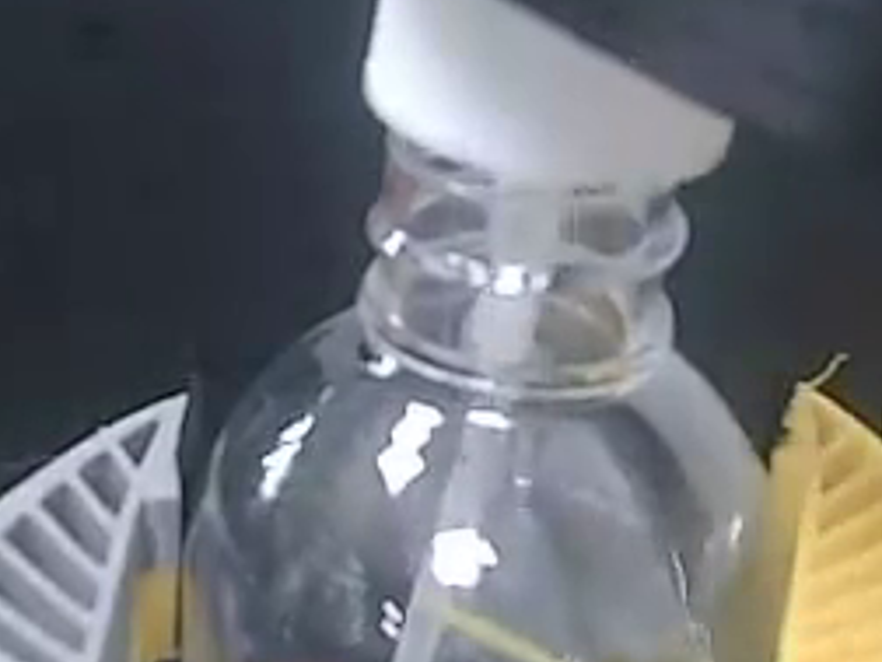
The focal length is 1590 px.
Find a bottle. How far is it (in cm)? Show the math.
Pixel: (481, 502)
Opposite edges: (187, 604), (719, 604)
Apparent size = 719 - 187 = 532 px
Actual size ≈ 3.7 cm
Distance = focal length * actual size / apparent size = 1590 * 3.7 / 532 = 11.1 cm
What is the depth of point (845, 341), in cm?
42.0
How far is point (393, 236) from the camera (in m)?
0.111
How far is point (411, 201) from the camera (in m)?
0.108
